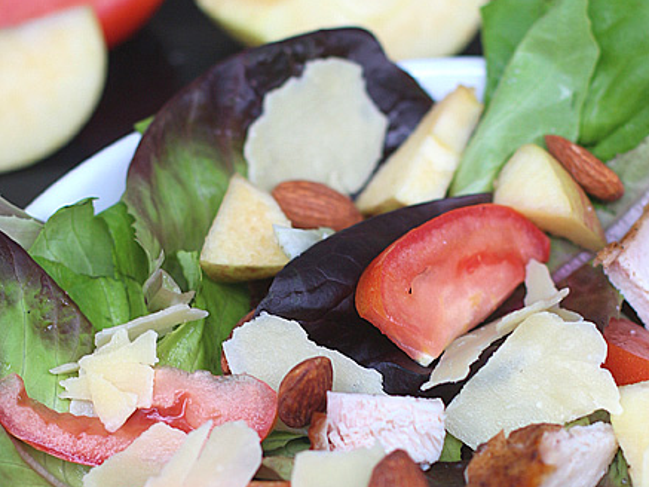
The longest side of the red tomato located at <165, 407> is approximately 2.0 in.
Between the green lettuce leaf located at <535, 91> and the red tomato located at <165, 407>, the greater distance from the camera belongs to the green lettuce leaf.
